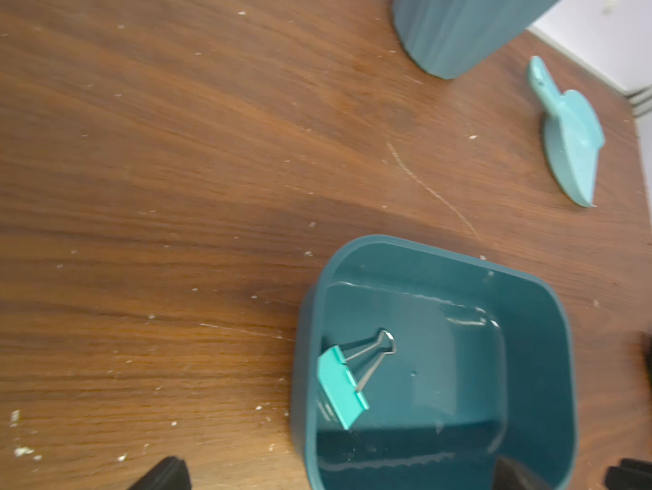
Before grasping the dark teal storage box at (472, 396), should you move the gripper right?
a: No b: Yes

b: Yes

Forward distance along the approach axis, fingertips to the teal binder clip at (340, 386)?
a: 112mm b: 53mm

a: 112mm

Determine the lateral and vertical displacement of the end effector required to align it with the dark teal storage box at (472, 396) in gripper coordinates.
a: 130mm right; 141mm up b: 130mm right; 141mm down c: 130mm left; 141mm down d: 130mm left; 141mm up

b: 130mm right; 141mm down

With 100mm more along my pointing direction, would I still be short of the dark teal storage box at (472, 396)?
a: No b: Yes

b: Yes

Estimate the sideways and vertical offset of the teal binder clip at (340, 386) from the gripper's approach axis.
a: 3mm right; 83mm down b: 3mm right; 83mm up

a: 3mm right; 83mm down

